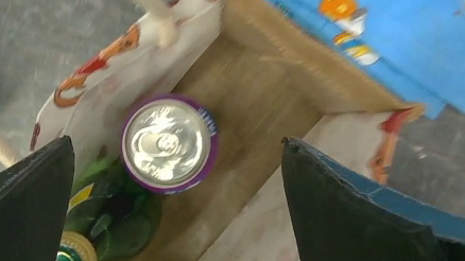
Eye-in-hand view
From the wrist camera view, is the green bottle on the gripper's left side? (Y/N)
Y.
I'm aiming for the canvas bag near (268, 81): left or right from here? Reply in plain English.
Right, that's it.
What lateral offset do the fingertips have to make up to be aligned with the beverage near (168, 144) (mm)? Reply in plain English.
Estimate: 6 mm to the left.
